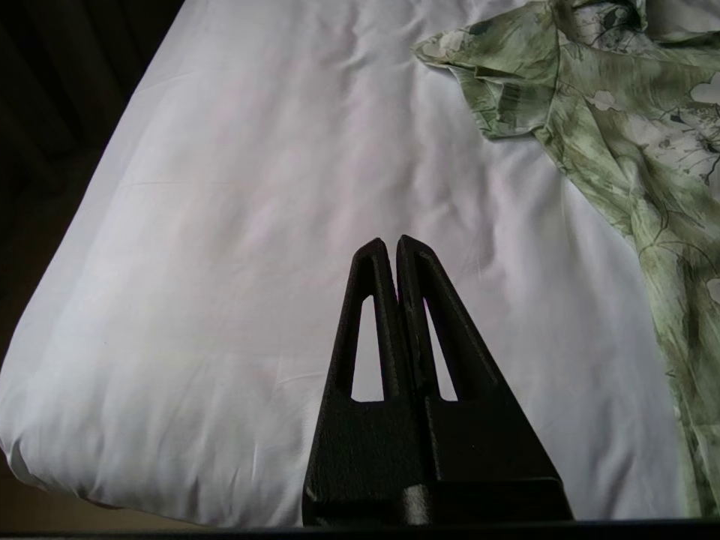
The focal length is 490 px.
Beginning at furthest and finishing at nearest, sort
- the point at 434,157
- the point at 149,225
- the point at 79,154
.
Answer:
the point at 79,154
the point at 434,157
the point at 149,225

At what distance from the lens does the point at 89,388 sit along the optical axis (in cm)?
26.9

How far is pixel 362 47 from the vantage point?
1.716 feet

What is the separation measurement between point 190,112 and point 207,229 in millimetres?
142

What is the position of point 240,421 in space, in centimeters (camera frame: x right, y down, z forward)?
(-6.7, 8.4, 26.5)

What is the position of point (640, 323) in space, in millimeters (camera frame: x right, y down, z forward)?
(185, 36, 323)

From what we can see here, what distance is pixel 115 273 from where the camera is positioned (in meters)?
0.312

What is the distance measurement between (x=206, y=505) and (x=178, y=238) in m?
0.175

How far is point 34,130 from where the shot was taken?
118.5 cm

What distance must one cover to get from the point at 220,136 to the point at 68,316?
0.192 metres

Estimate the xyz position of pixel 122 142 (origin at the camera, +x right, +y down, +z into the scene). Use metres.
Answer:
(-0.196, -0.105, 0.391)

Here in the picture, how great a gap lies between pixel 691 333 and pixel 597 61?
11.57 inches

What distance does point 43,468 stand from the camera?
0.859 feet

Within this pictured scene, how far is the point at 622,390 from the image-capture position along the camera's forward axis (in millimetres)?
303

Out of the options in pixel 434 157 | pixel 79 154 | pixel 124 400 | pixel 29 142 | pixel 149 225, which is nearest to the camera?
pixel 124 400

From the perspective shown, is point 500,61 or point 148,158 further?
point 500,61

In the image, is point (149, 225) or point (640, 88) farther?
point (640, 88)

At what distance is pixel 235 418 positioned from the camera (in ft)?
0.869

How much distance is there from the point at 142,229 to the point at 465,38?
1.229 ft

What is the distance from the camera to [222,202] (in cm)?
35.9

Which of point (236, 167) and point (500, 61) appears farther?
point (500, 61)

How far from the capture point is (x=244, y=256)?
332 millimetres

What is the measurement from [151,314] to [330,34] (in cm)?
38.6
